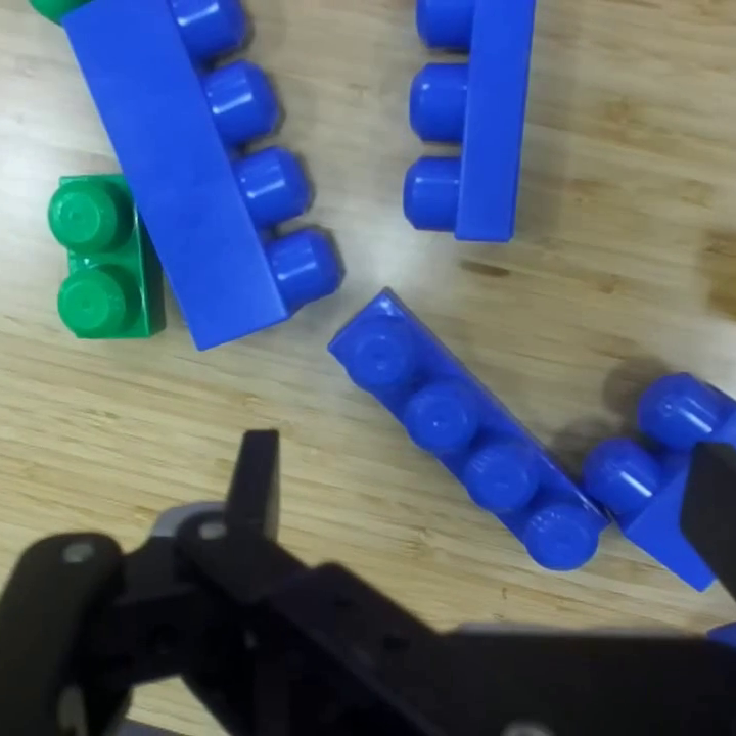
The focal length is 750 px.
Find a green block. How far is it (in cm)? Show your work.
Location: (109, 294)
Endpoints: (98, 176), (114, 339)
Size in the image = √((114 - 98)² + (339 - 176)²) = 164 px
True size ≈ 5.9 cm
Depth = focal length × true size / size in the image = 750 × 5.9 / 164 = 27.0 cm
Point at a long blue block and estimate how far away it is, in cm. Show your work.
Location: (468, 95)
Endpoints: (410, 113), (523, 122)
Size in the image = √((523 - 410)² + (122 - 113)²) = 113 px
True size ≈ 3.9 cm
Depth = focal length × true size / size in the image = 750 × 3.9 / 113 = 25.9 cm
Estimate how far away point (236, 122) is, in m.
0.264
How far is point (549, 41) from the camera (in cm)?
27.2
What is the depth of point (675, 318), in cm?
28.6
